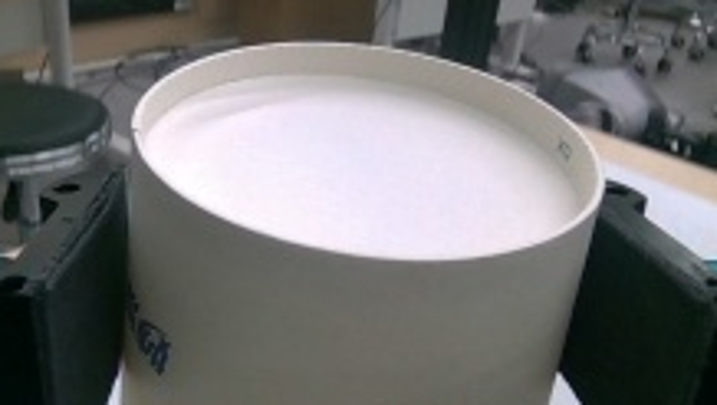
Compare the depth of the surface at (550, 51) and the surface at (508, 294). Which is farther? Answer: the surface at (550, 51)
What's the depth of the surface at (67, 370) in this frame, in millimetres? A rough figure will do. Don't use digits. Answer: seventy-five millimetres
Can you tell how far the surface at (169, 347) is from the camera, in millimetres? A rough figure will do. Don't use digits. Answer: eighty-two millimetres
camera to the surface at (613, 380) distance pls
(Unit: millimetres) A rough figure will do. Don't use digits. Answer: ninety-two millimetres
Of the two, the surface at (603, 80) and the surface at (419, 330), which one is farther back? Answer: the surface at (603, 80)
What is the Euclidean distance between the surface at (169, 347) and the surface at (613, 380), in millimetres? A rough figure will do. Don't use digits. Answer: fifty-four millimetres
